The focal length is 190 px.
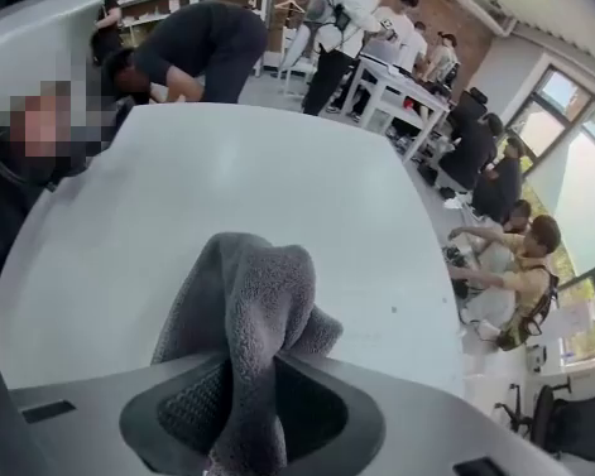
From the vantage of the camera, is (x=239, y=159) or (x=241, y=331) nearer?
(x=241, y=331)

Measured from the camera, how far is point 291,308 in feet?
0.272

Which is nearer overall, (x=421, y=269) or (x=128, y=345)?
(x=128, y=345)

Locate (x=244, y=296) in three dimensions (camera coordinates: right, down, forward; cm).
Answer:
(-2.2, 2.4, 7.5)

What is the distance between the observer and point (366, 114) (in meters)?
1.311

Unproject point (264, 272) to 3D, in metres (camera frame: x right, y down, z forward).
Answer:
(-0.014, 0.015, 0.080)

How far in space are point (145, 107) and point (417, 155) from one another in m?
2.713

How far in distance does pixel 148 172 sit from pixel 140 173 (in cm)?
1.1

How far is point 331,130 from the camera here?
0.338 m

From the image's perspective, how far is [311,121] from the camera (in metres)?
0.339

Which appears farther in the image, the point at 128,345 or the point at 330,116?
the point at 330,116

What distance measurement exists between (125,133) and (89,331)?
30.9 cm

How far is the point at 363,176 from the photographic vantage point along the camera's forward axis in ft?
0.923

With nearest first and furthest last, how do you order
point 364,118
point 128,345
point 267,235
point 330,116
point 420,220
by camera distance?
1. point 128,345
2. point 267,235
3. point 420,220
4. point 364,118
5. point 330,116

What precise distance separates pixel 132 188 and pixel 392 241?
316 mm

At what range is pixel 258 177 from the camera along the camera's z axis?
0.224 meters

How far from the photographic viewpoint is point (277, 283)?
0.265ft

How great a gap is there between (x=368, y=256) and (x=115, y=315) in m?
0.249

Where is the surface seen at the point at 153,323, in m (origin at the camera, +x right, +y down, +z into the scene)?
(-0.112, 0.068, 0.114)

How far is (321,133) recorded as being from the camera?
0.322m

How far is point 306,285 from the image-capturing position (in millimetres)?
84

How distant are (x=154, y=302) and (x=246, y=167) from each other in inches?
7.34

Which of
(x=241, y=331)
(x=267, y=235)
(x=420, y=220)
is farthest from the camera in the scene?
(x=420, y=220)
